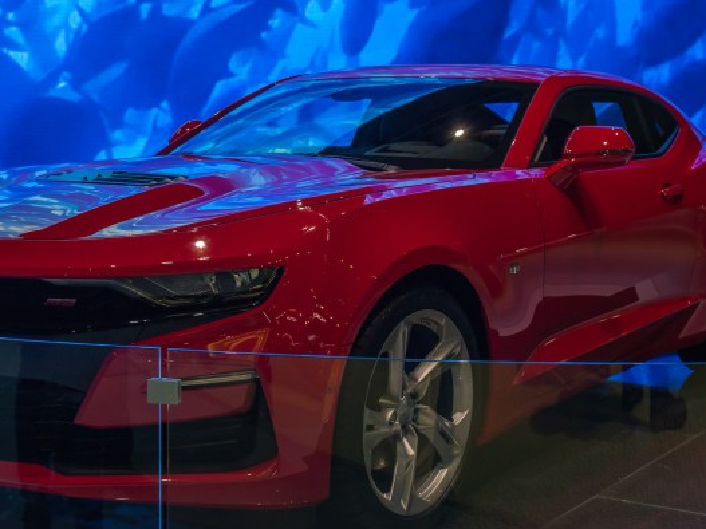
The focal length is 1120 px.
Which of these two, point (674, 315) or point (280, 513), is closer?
point (280, 513)

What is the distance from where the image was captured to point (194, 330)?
2462mm

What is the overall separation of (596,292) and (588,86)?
3.04 feet

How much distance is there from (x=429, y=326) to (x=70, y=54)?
624cm

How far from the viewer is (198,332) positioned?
2.46 metres

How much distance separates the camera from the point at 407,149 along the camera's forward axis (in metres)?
3.65

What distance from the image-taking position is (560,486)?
2474 millimetres

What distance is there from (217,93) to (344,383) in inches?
265

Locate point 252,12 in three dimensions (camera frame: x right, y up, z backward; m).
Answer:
(-0.80, 2.01, -8.90)

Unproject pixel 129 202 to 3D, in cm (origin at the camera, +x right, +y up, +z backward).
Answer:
(-57, 16, -284)

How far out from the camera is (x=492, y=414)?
2474 millimetres

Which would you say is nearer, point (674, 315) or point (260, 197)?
point (260, 197)

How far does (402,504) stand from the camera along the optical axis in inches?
103

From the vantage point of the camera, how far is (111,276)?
2.50 metres

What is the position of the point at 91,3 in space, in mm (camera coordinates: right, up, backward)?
(-1979, 1980, -8474)

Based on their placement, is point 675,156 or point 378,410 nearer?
point 378,410

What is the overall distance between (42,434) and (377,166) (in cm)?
136

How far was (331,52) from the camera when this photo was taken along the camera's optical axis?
903cm

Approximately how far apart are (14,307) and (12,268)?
0.29 ft

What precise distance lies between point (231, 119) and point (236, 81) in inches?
187

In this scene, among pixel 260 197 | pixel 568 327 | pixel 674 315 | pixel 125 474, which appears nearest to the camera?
pixel 125 474

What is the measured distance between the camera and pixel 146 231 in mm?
2618

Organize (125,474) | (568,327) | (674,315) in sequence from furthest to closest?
(674,315) → (568,327) → (125,474)
